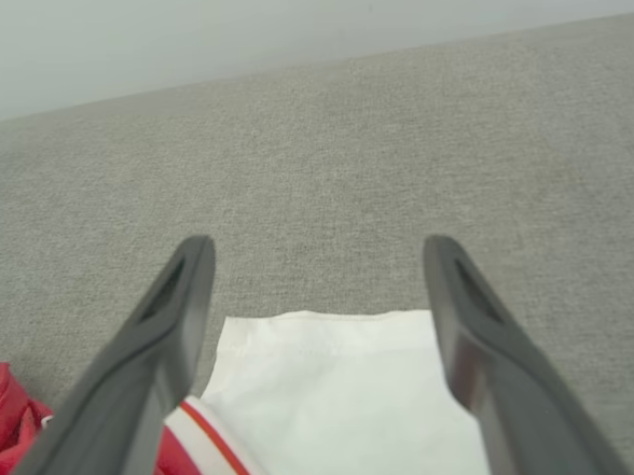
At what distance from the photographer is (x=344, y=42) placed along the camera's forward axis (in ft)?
1.990

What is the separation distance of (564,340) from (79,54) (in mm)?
672

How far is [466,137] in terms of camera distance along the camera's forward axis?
30.3 centimetres

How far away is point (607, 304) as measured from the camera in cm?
21.0

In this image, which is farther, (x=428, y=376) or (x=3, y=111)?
(x=3, y=111)

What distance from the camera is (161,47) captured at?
64.2 cm

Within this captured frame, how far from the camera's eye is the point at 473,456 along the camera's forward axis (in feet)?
0.607

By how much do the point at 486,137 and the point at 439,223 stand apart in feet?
0.245

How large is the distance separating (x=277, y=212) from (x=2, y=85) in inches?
24.72

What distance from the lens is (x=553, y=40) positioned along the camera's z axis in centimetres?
37.8

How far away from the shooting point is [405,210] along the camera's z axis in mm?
269

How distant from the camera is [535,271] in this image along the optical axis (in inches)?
8.94

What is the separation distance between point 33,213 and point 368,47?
41.4 centimetres

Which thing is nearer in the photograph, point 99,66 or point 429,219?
point 429,219

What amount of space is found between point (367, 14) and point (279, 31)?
10.4cm

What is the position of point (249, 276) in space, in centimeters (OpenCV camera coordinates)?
(-3.4, 1.9, 26.3)

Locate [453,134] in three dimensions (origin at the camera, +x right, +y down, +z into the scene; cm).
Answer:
(8.0, -6.1, 30.7)

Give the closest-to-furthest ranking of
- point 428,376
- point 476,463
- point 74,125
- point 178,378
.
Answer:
point 178,378, point 476,463, point 428,376, point 74,125

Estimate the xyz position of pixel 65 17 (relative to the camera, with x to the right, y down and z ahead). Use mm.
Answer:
(-310, -272, 629)

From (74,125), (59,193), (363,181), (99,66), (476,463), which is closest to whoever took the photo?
(476,463)

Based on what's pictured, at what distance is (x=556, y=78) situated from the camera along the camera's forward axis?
331 millimetres

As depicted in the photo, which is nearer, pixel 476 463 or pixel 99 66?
pixel 476 463
